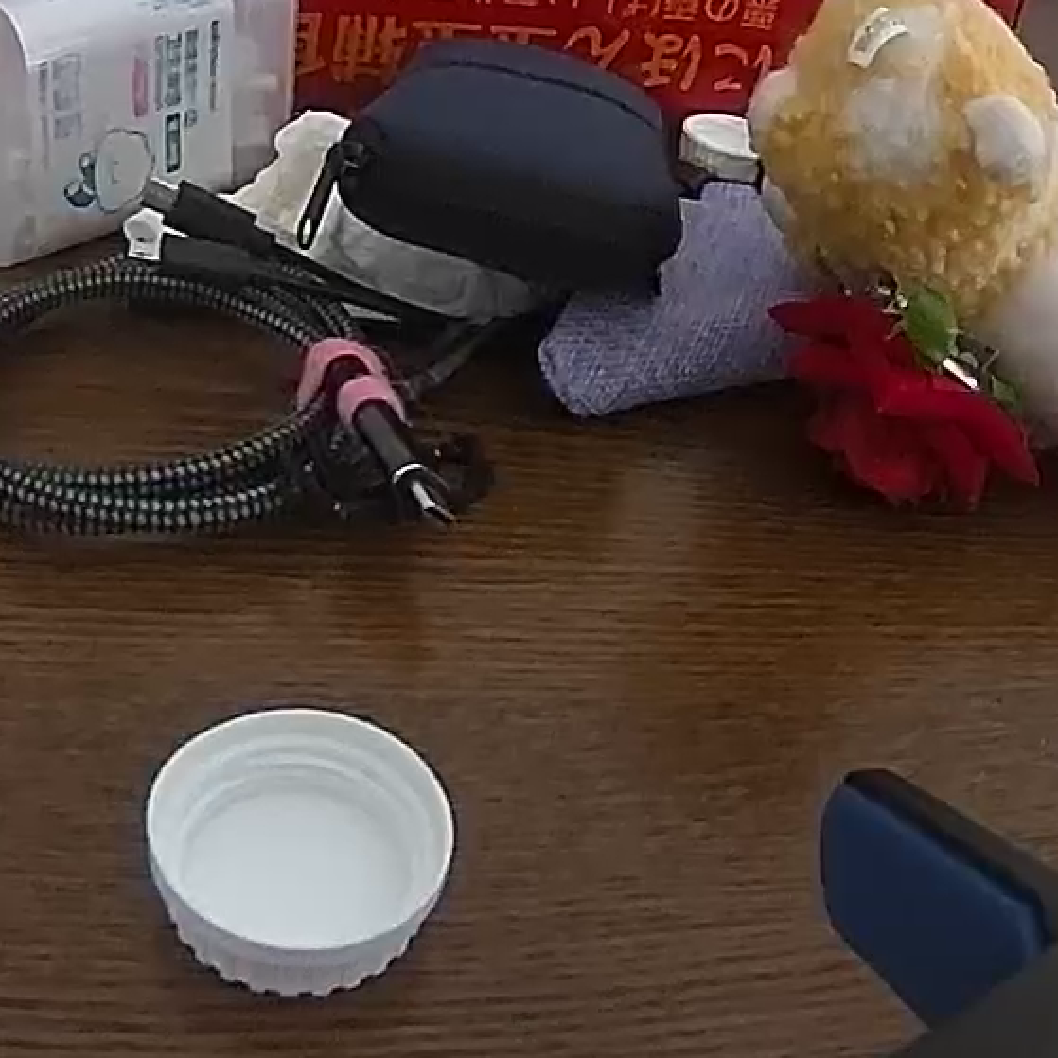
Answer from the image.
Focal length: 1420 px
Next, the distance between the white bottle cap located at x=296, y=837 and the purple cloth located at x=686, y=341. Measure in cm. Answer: It comes to 15.0 centimeters.
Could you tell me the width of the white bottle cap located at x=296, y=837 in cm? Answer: 4.1 centimeters or so.
